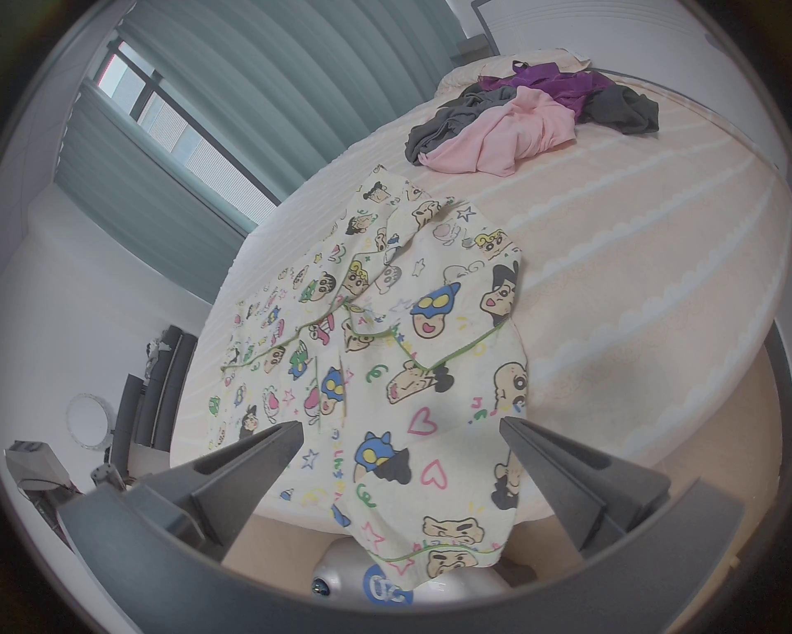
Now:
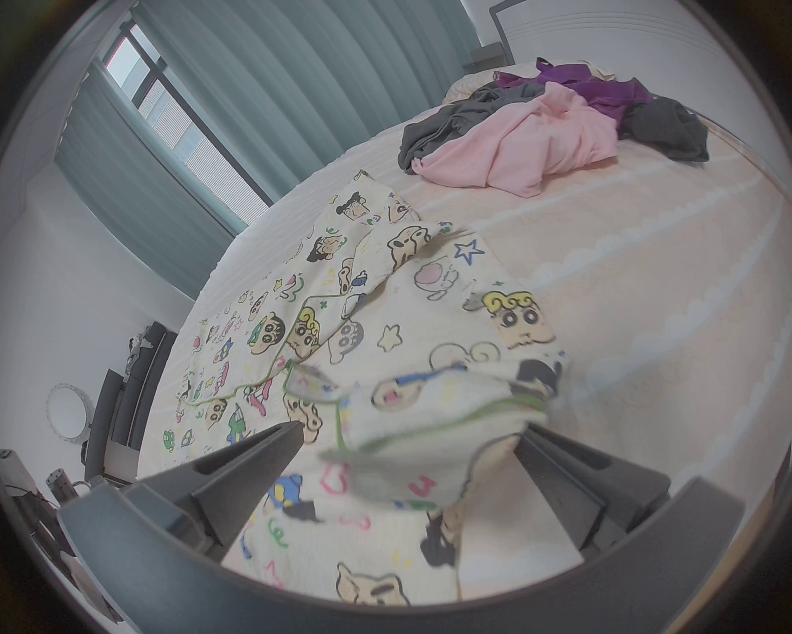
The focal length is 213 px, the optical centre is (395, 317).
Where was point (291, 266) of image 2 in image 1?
[330, 241]
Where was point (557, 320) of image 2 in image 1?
[522, 244]
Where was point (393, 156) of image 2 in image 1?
[400, 150]
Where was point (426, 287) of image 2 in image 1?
[441, 238]
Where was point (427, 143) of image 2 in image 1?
[430, 141]
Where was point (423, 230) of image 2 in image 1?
[436, 203]
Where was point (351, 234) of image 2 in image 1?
[380, 212]
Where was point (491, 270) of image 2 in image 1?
[481, 223]
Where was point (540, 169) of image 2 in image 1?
[512, 156]
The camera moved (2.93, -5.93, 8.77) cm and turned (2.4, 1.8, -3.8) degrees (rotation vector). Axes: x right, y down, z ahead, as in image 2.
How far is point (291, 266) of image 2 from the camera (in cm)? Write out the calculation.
In image 1: (330, 241)
Lens distortion: too large to triangulate
Depth: about 30.2 cm
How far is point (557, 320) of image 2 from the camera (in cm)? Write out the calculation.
In image 1: (522, 244)
Lens distortion: too large to triangulate
Depth: about 10.9 cm
